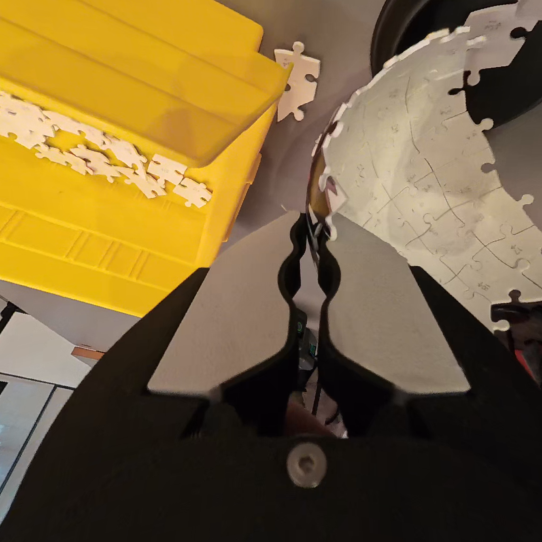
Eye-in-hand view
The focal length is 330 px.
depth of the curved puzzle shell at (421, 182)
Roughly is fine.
7 inches.
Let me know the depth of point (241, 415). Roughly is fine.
3 inches.
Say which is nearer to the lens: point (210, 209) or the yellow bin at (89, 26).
The yellow bin at (89, 26).
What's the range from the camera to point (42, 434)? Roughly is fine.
169 inches.
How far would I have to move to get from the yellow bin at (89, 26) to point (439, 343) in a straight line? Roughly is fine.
5 inches.
